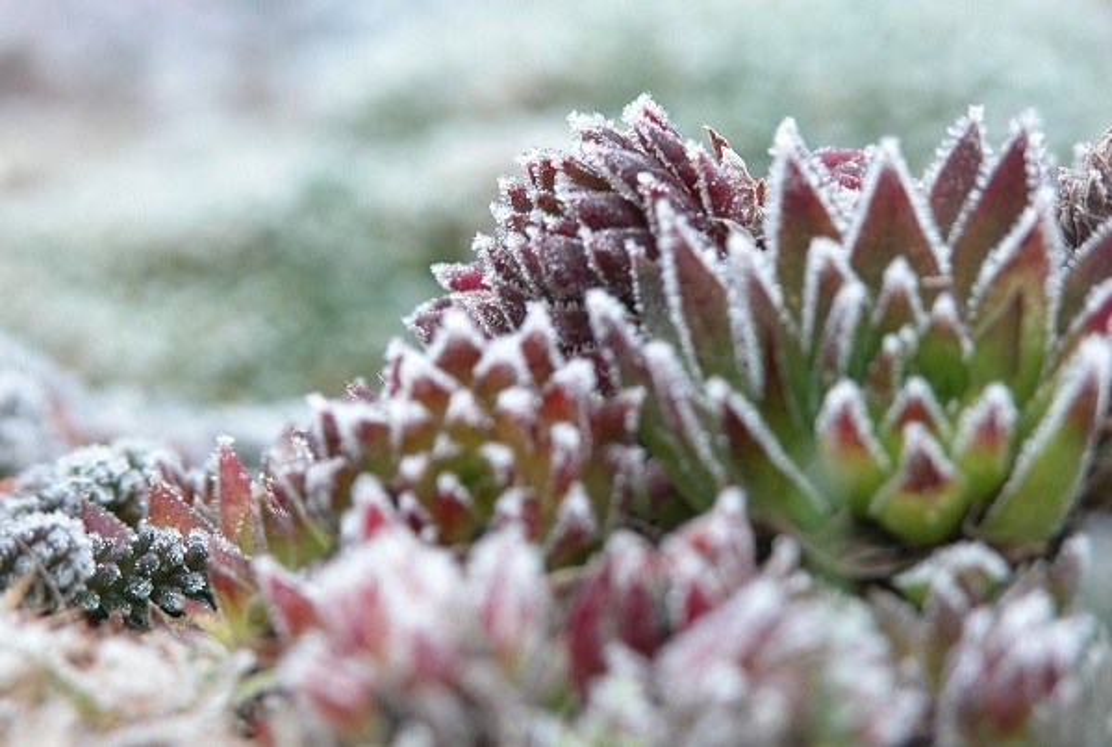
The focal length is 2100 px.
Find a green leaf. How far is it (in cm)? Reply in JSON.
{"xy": [1055, 451], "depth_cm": 16.5}
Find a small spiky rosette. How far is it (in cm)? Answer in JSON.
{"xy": [592, 223], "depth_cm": 19.8}
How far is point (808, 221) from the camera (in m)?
0.183
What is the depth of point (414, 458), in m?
0.172
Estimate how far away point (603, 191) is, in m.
0.201
